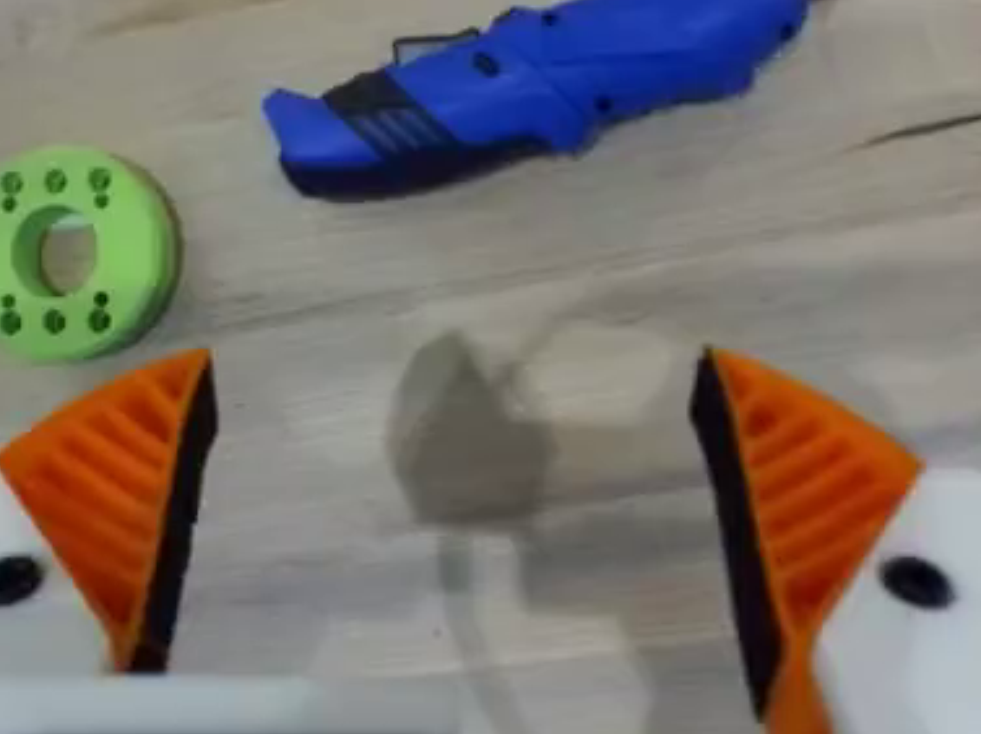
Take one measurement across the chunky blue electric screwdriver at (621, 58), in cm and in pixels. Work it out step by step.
Real size ≈ 19.6 cm
Opposite edges: (282, 149), (805, 10)
Size in the image = √((805 - 282)² + (149 - 10)²) = 541 px
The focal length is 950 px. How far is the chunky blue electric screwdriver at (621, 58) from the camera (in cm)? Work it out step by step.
Distance = focal length · real size / size in the image = 950 · 19.6 / 541 = 34.4 cm
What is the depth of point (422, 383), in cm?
38.5
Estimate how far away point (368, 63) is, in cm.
39.6
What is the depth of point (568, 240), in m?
0.38
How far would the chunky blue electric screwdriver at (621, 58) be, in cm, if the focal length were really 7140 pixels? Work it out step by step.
Distance = focal length · real size / size in the image = 7140 · 19.6 / 541 = 258.7 cm
